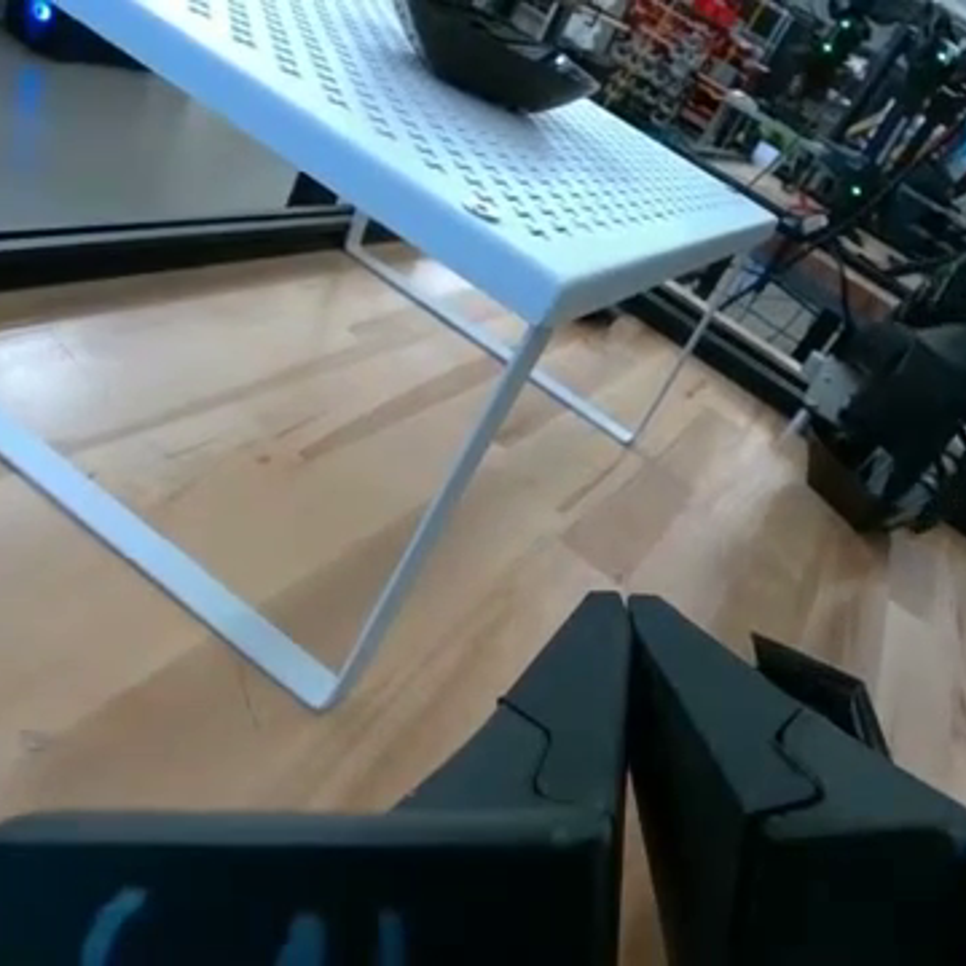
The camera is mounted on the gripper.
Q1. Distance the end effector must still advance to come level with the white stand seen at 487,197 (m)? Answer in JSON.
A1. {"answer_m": 0.128}

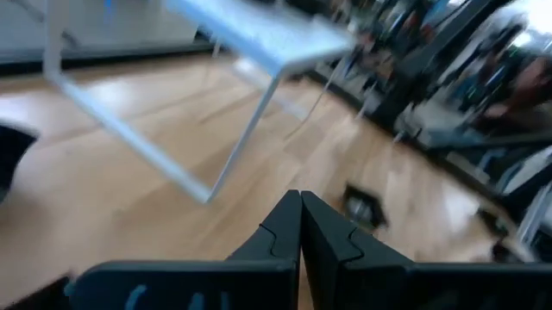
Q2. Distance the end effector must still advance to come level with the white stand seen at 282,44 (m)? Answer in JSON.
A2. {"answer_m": 0.138}

